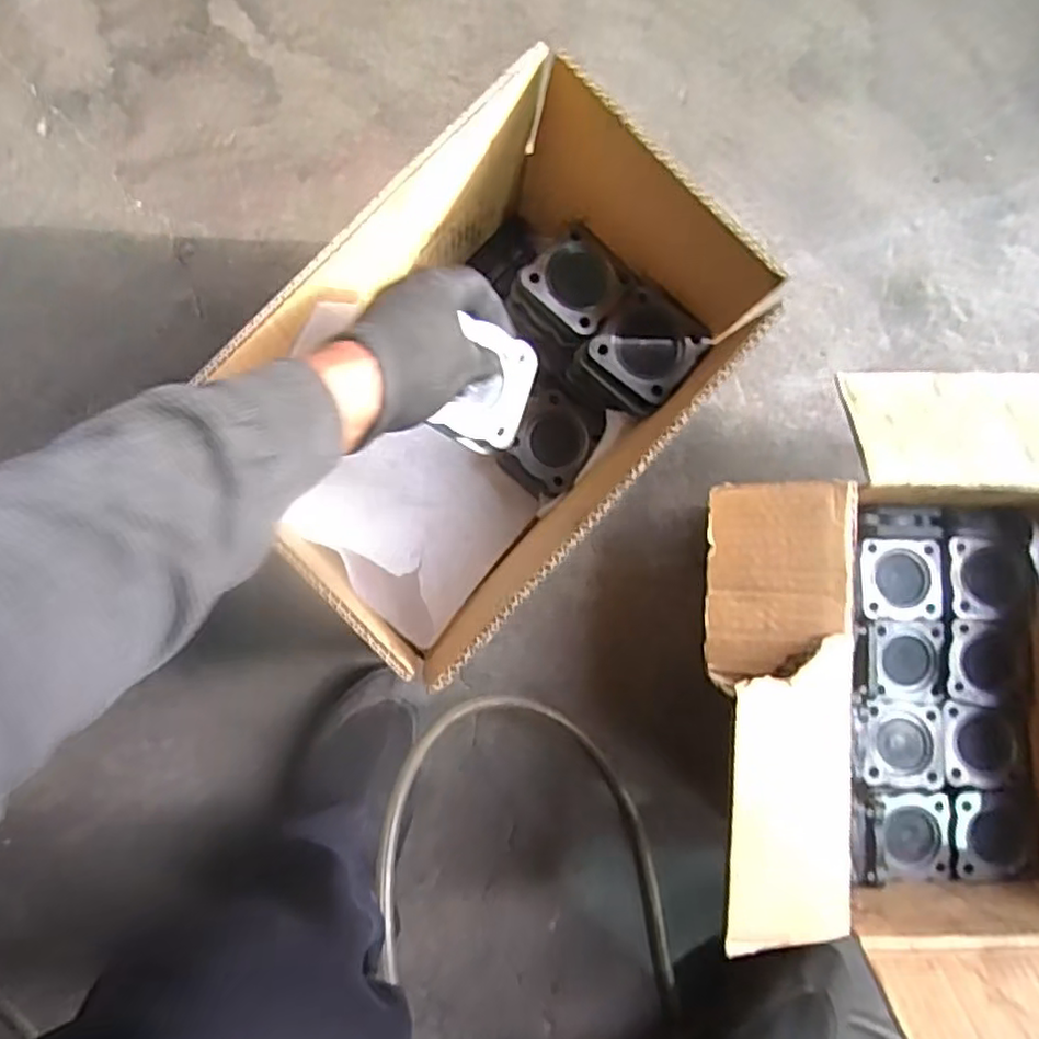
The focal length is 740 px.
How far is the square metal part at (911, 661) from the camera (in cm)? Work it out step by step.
Edges: (908, 622), (908, 699)
Real size ≈ 6.4 cm
Size in pixels = 699 - 622 = 77 px
Distance from the camera = focal length · real size / size in pixels = 740 · 6.4 / 77 = 61.5 cm
